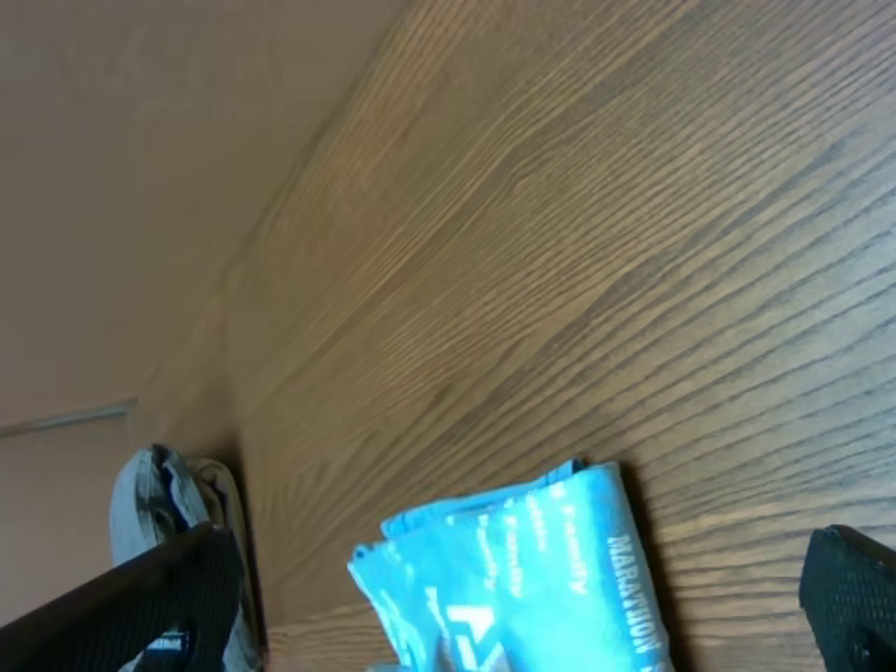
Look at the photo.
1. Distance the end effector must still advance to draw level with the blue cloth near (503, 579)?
164 mm.
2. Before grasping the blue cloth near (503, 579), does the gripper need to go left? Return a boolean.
True
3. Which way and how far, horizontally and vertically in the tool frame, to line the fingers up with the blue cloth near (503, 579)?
11 mm to the left and 178 mm down.
